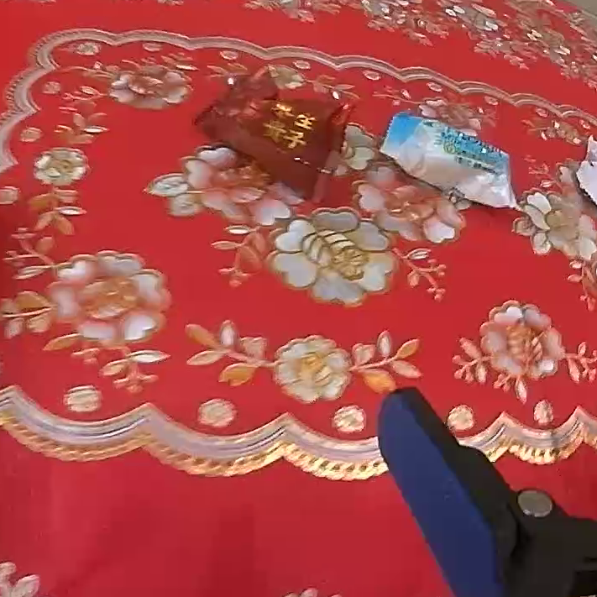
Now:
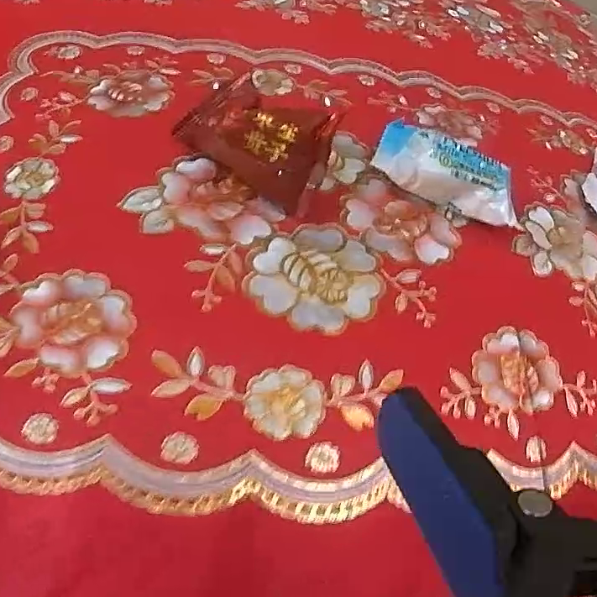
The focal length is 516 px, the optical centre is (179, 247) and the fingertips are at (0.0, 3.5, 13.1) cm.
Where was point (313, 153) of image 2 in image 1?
[328, 141]
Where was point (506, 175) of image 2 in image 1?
[506, 161]
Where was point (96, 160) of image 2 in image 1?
[122, 149]
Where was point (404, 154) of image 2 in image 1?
[410, 143]
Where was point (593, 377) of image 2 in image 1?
[593, 347]
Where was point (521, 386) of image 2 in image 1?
[527, 354]
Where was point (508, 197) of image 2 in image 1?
[508, 182]
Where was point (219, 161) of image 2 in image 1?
[239, 150]
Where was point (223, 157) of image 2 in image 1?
[244, 145]
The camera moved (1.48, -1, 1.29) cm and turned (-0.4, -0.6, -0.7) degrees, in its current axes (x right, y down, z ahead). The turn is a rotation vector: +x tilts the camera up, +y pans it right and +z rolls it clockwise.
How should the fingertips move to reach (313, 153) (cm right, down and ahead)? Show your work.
Same point in image 1: (328, 141)
Lens distortion: too large to triangulate
Depth ≈ 22.4 cm
Right of the camera ≈ 6.0 cm
Down from the camera ≈ -4.2 cm
From the fingertips = (right, down, depth) - fingertips = (6.0, -4.2, 22.4) - (0.0, 3.5, 13.1) = (6.0, -7.7, 9.3) cm
Would closing now pinch that exact spot? no
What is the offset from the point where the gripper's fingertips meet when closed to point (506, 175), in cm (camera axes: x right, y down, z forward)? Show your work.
Same point in image 1: (506, 161)
Lens distortion: too large to triangulate
Depth ≈ 22.4 cm
Right of the camera ≈ 16.8 cm
Down from the camera ≈ -3.7 cm
From the fingertips = (right, down, depth) - fingertips = (16.8, -3.7, 22.4) - (0.0, 3.5, 13.1) = (16.8, -7.2, 9.3) cm
Would closing now pinch that exact spot? no
